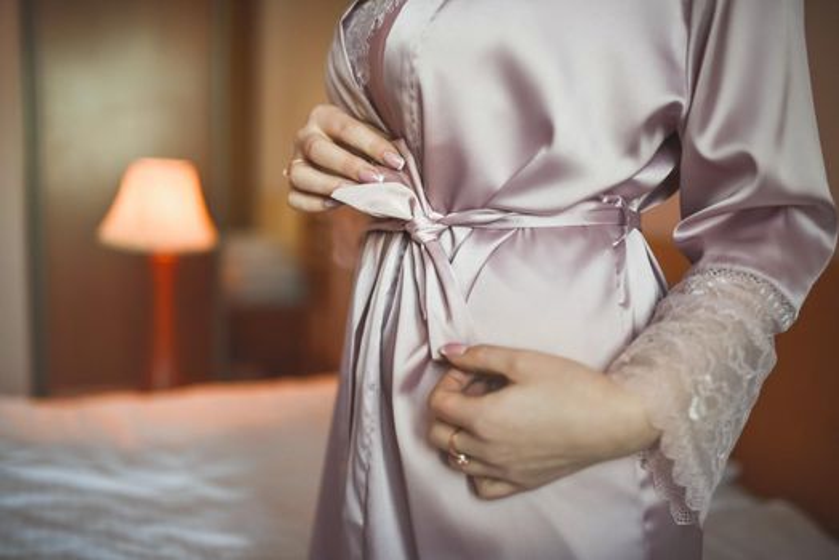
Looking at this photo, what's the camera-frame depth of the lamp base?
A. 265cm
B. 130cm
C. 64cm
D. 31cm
A. 265cm

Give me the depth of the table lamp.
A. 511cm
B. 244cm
B. 244cm

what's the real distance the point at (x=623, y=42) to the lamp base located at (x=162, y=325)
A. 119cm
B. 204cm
B. 204cm

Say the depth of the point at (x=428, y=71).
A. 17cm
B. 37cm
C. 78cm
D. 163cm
C. 78cm

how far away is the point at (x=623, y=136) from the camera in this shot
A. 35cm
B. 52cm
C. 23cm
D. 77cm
D. 77cm

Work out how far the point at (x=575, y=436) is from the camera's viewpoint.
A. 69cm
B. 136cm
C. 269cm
A. 69cm

